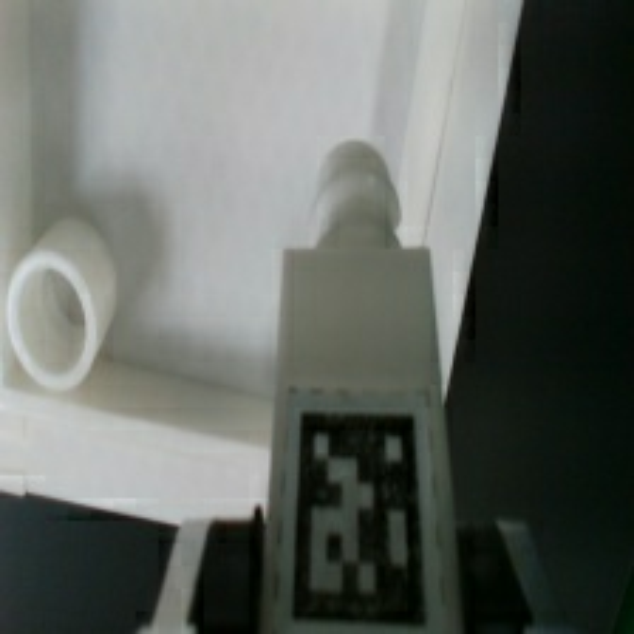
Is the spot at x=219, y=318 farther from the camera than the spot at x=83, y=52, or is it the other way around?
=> The spot at x=219, y=318 is farther.
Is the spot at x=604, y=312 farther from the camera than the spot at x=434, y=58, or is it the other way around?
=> The spot at x=604, y=312 is farther.
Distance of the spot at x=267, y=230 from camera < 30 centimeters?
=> yes
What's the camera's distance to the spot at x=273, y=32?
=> I'd say 18.0 centimeters.
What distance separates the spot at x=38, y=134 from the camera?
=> That's 18.0 centimeters.
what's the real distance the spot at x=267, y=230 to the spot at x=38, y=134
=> approx 9.4 centimeters
